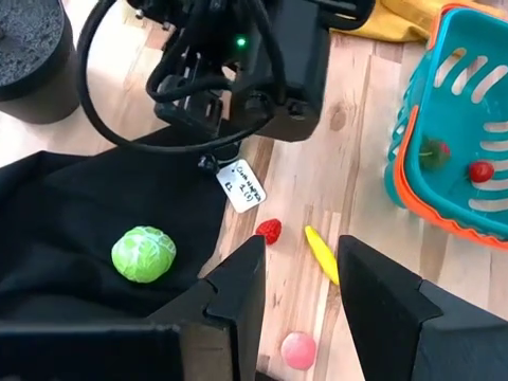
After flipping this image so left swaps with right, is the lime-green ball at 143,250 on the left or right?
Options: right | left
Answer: right
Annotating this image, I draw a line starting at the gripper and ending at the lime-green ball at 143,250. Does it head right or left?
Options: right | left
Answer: left
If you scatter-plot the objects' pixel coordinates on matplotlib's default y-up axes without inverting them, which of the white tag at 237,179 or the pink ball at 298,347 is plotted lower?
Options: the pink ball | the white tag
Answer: the white tag
